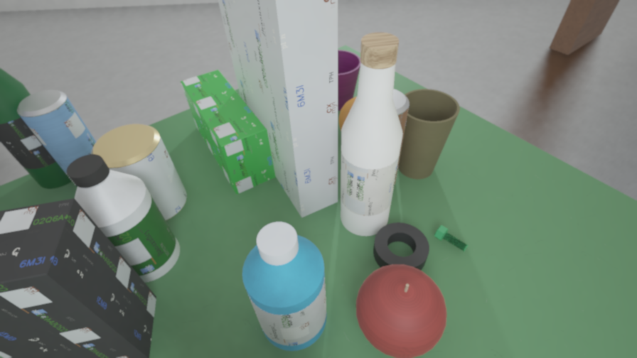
Of the spot at (564,85) and the can at (57,126), the camera is closer to the can at (57,126).
Of the box at (229,131) and the spot at (158,231), the camera is closer to the spot at (158,231).
Of the bolt at (449,238) and the bottle at (371,140), the camera is closer to the bottle.
Of the spot at (21,160) and the spot at (111,228), the camera is closer to the spot at (111,228).
